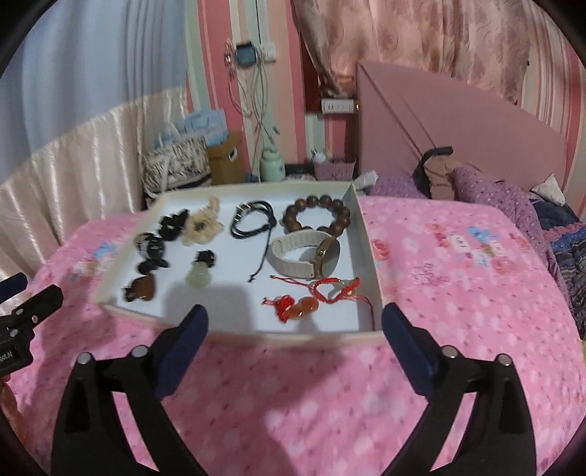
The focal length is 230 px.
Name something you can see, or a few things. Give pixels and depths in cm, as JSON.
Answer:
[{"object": "shallow white cardboard tray", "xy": [361, 234], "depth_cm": 25.6}]

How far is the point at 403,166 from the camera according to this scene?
2.928 ft

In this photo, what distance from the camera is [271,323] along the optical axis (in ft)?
0.676

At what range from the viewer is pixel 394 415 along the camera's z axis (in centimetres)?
12.7

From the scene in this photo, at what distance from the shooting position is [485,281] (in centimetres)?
20.0

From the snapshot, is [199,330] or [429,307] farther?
[429,307]

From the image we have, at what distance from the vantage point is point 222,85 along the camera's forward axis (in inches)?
31.97

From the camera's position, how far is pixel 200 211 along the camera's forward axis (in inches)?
12.76

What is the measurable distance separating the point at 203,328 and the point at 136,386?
0.053 m

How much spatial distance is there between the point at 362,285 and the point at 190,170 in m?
0.664

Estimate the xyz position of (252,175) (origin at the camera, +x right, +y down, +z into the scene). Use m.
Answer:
(-0.215, -0.337, 1.118)

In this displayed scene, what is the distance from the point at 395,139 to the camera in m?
0.831

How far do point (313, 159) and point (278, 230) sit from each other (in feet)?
2.540

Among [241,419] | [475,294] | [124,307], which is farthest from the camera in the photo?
[124,307]

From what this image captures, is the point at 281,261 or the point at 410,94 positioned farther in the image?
the point at 410,94

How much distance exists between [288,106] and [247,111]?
0.187m

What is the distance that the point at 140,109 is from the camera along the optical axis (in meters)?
0.505

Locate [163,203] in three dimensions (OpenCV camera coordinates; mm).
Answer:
(-231, -66, 350)
